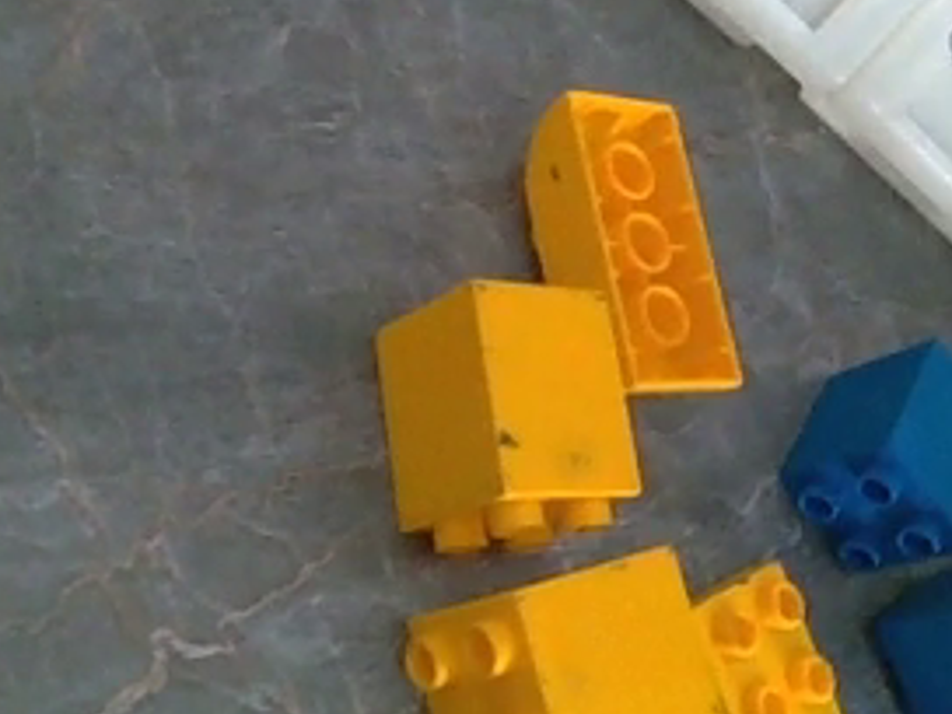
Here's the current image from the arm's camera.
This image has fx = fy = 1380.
[request] Which side of the blue lego at pixel x=894, y=467 is the inner side, facing the yellow lego at pixel x=614, y=204, in the image, right or left?
(A) right (B) left
[reply] B
[request] Imagine a barrier running down the right edge of the frame. Which would be nearer to it sideways, the yellow lego at pixel x=614, y=204 or the blue lego at pixel x=894, y=467?
(A) the blue lego (B) the yellow lego
[reply] A
[request] Going from the top of the image toward the bottom, which do you get to later: the yellow lego at pixel x=614, y=204 or the blue lego at pixel x=894, y=467?
(A) the yellow lego (B) the blue lego
[reply] B
